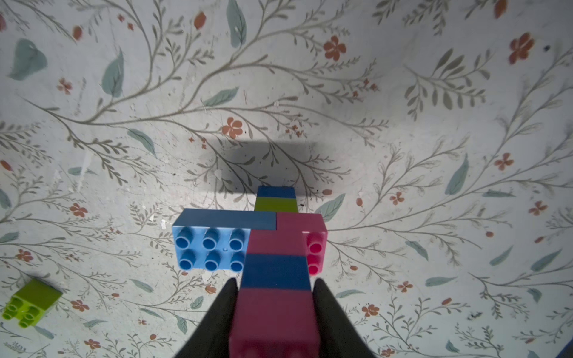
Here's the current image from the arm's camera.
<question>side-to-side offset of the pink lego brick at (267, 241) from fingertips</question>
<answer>left: 0.7 cm</answer>
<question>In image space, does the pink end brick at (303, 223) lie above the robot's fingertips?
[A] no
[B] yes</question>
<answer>[B]</answer>
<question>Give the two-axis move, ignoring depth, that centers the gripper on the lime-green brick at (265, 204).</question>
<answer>left: 1.1 cm, up: 0.2 cm</answer>
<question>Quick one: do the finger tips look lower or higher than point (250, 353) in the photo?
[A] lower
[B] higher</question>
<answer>[B]</answer>
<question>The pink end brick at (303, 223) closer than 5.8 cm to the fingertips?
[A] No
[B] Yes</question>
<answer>[B]</answer>
